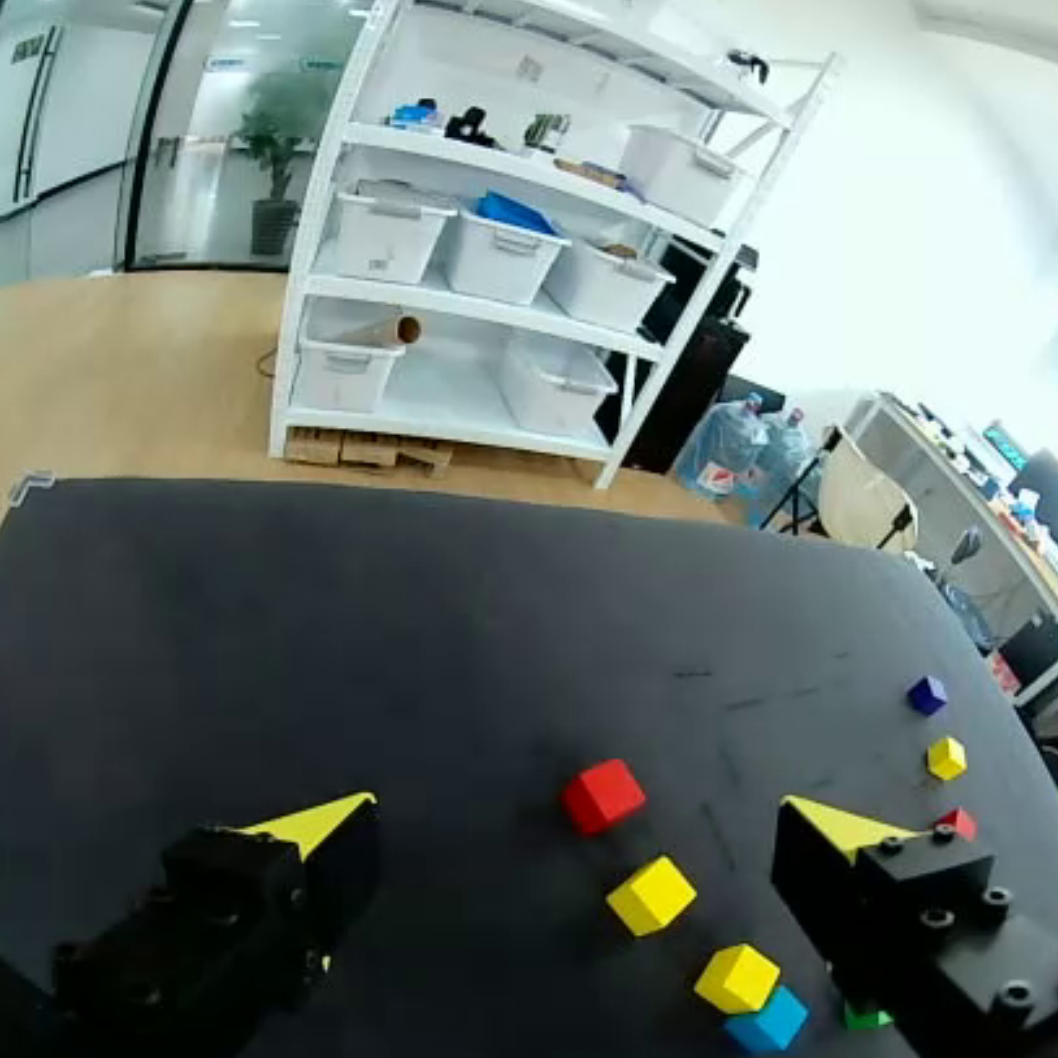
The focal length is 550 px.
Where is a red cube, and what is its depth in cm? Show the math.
Position in the image: (606, 794)
Edges: (569, 814), (632, 778)
Size in the image = √((632 − 569)² + (814 − 778)²) = 73 px
Actual size ≈ 4.0 cm
Distance from the camera = focal length × actual size ÷ size in the image = 550 × 4.0 ÷ 73 = 30.1 cm
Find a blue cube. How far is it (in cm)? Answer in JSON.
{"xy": [762, 1033], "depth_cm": 21.4}
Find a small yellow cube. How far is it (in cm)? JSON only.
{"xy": [947, 760], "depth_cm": 44.2}
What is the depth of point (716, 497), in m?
2.178
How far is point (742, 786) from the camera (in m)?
0.358
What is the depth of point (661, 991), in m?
0.240
